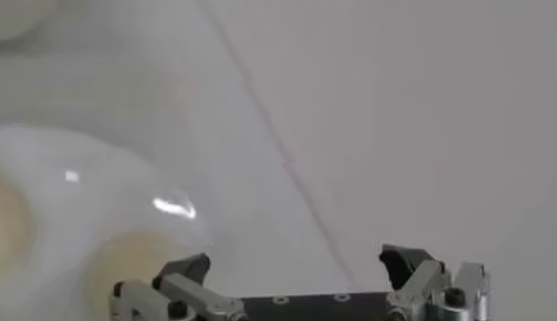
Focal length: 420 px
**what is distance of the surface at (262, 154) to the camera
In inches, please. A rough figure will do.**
About 24 inches.

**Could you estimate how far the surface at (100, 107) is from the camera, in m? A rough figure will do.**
About 0.45 metres.

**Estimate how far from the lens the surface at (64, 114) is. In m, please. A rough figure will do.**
About 0.41 metres.

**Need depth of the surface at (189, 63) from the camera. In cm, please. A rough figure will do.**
About 59 centimetres.

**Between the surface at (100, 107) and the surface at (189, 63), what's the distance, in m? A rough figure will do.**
About 0.18 metres.

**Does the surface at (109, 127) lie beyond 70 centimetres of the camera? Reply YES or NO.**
NO.

